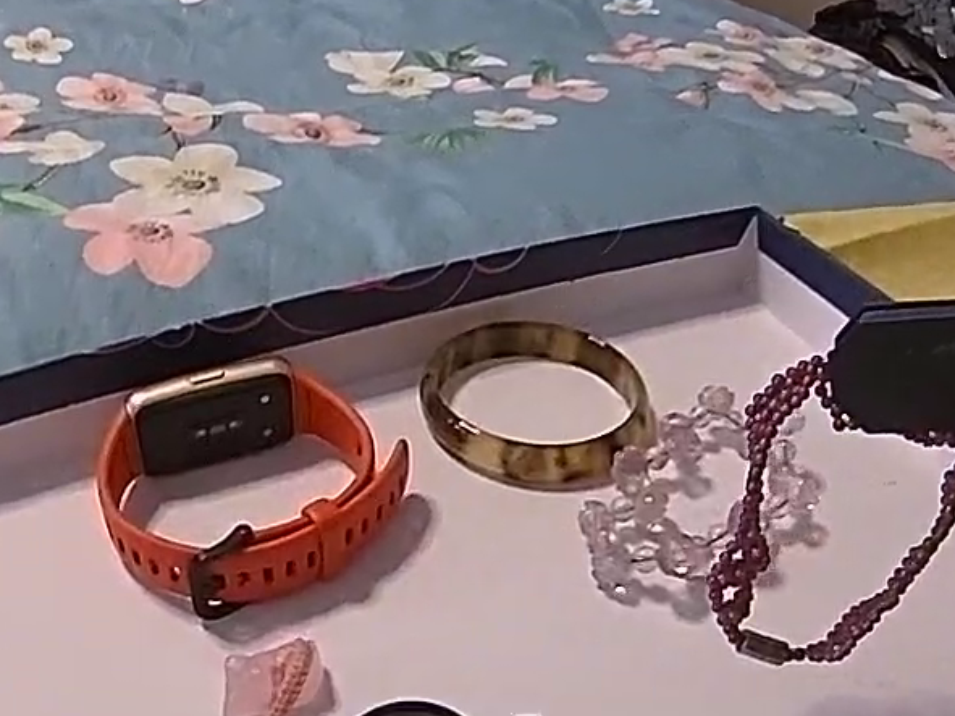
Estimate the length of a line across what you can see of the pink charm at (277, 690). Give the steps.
Actual size ≈ 2.1 cm
Edge pixels: (223, 706), (320, 679)
Apparent size = √((320 - 223)² + (706 - 679)²) = 101 px
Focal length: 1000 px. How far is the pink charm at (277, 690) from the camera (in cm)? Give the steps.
Depth = focal length · actual size / apparent size = 1000 · 2.1 / 101 = 20.8 cm
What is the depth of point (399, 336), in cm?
27.7
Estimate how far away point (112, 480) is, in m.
0.225
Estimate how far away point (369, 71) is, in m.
0.784
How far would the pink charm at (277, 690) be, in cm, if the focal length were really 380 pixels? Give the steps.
Depth = focal length · actual size / apparent size = 380 · 2.1 / 101 = 7.9 cm
